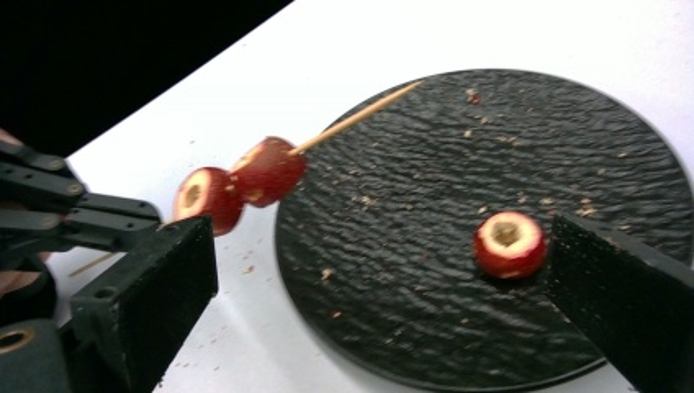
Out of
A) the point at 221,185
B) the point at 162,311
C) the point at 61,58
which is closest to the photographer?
the point at 162,311

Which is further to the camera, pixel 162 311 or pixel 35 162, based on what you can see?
pixel 35 162

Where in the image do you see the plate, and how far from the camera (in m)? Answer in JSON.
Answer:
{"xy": [457, 164], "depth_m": 0.220}

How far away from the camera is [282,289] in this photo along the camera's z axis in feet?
0.71

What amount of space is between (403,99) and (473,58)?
0.09 metres

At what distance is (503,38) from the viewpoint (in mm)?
299

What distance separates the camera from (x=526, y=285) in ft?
0.53

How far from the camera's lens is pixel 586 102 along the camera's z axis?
0.665 feet

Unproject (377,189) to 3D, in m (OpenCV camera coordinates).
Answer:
(0.020, -0.004, 0.228)

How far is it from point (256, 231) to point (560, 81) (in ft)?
0.72

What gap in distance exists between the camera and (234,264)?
0.24 meters

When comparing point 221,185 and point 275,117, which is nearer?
point 221,185

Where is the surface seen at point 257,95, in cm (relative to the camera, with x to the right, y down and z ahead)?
(-9.4, -10.6, 37.5)

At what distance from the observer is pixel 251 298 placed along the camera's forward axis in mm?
220

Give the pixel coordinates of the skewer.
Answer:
[360, 117]

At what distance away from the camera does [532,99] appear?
8.73 inches

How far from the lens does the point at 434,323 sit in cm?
16.1

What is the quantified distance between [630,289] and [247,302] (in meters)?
0.20

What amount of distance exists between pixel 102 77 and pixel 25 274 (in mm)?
418
